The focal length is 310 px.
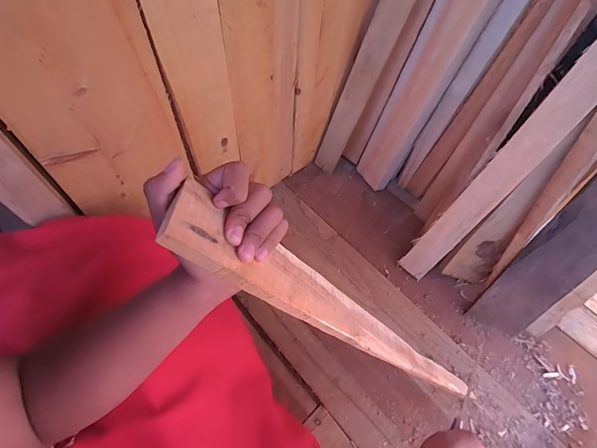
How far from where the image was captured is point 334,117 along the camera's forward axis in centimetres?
73.9

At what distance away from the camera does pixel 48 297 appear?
0.397m

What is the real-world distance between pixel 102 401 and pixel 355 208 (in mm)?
614

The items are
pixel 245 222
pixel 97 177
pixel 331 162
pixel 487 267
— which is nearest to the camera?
pixel 245 222

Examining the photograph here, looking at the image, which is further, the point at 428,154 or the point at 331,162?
the point at 331,162

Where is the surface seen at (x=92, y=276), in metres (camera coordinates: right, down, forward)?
(-0.270, 0.069, 0.409)

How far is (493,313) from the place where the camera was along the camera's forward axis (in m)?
0.605

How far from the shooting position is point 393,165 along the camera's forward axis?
755 mm

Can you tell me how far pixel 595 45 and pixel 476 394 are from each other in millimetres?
574

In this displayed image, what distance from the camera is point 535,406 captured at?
0.564 metres

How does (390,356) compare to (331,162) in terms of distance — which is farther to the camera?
(331,162)

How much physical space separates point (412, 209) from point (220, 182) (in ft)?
2.083

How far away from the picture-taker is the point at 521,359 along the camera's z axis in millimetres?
607

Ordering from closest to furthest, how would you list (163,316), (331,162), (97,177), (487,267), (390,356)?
(163,316) < (390,356) < (97,177) < (487,267) < (331,162)

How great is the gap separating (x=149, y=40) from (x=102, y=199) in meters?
0.237

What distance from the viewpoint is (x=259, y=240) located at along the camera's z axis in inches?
10.43

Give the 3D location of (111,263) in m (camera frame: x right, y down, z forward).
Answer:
(-0.250, 0.053, 0.417)

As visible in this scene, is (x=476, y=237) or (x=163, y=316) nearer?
(x=163, y=316)

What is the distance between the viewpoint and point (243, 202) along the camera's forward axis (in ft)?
0.836

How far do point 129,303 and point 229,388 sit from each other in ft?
0.722

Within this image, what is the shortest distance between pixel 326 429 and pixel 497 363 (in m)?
0.354

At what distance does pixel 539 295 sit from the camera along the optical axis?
21.40 inches

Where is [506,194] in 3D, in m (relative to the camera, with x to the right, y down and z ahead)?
(0.358, -0.050, 0.537)
